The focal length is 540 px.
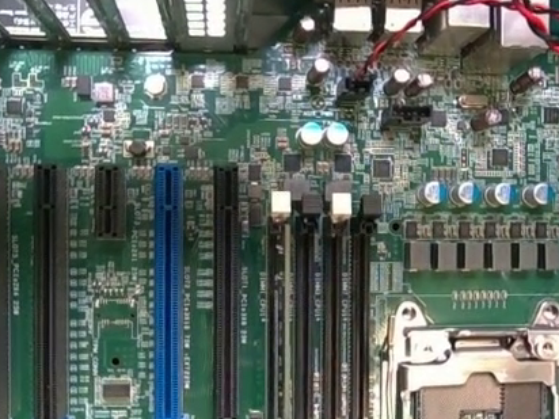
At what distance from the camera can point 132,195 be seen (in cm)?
19.2

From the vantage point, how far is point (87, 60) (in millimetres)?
194

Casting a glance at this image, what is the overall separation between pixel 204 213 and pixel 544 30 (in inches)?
4.91

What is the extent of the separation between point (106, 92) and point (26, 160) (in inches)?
1.48

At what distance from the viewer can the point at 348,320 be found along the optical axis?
0.196 meters

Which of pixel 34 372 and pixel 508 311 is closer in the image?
pixel 34 372

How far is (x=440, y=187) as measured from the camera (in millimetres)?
198

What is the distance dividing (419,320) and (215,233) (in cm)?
8.3

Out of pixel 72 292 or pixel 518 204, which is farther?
pixel 518 204

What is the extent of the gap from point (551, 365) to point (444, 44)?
12.6 centimetres

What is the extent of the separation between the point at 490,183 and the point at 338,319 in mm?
78

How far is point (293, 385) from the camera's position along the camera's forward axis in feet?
0.630

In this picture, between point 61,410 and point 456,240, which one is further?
point 456,240

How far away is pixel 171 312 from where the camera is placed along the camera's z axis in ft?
0.600

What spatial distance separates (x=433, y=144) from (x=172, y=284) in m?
0.110

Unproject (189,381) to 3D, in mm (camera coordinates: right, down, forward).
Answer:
(-33, 63, 189)

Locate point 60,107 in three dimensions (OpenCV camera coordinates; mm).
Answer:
(-79, -36, 192)

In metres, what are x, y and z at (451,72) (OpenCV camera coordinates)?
(0.065, -0.052, 0.208)

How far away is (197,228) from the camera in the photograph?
0.636ft

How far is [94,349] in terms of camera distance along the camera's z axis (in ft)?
0.610

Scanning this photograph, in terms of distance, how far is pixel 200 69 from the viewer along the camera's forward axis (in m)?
0.198
